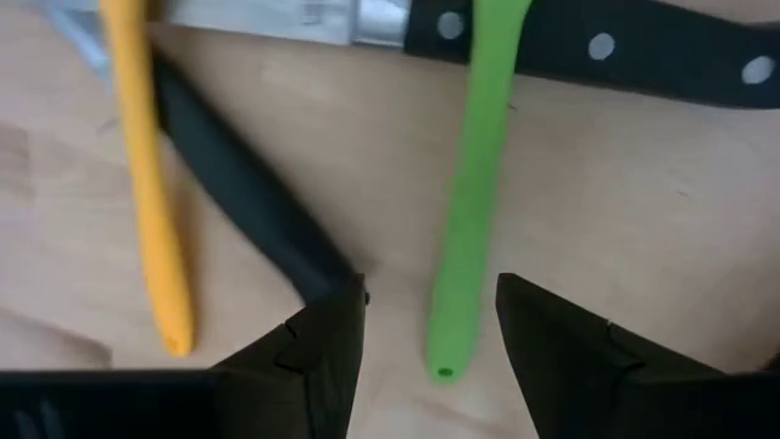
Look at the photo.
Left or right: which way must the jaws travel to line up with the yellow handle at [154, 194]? Left!
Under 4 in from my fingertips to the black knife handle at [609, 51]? Yep.
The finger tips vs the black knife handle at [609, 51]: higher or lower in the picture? The finger tips are lower in the picture.
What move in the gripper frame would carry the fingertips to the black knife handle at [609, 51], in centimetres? You'd move 4.4 cm right, 6.1 cm up and 1.1 cm forward.
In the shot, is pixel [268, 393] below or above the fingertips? Pixel [268, 393] appears below the fingertips in the shot.
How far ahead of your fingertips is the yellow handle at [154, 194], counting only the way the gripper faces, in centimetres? Around 2.7 cm to go.
